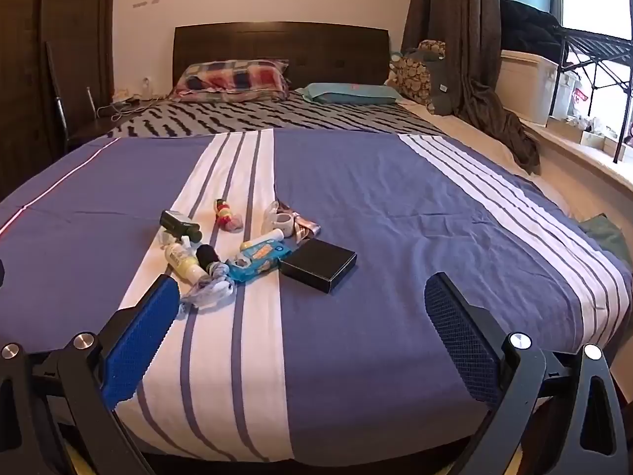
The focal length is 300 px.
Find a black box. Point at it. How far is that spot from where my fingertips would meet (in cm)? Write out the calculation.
Where the fingertips would meet: at (301, 278), depth ≈ 12.9 cm
Black box: at (320, 264), depth ≈ 36.9 cm
Forward = object depth − fingertip depth = 36.9 − 12.9 = 24.0 cm
Right of the fingertips ≈ 2.5 cm
Down from the fingertips ≈ 5.1 cm
Distance = √(forward² + right² + down²) = √(24.0² + 2.5² + 5.1²) = 24.7 cm
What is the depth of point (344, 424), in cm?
23.9
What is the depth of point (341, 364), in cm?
26.8
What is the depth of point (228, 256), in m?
0.421
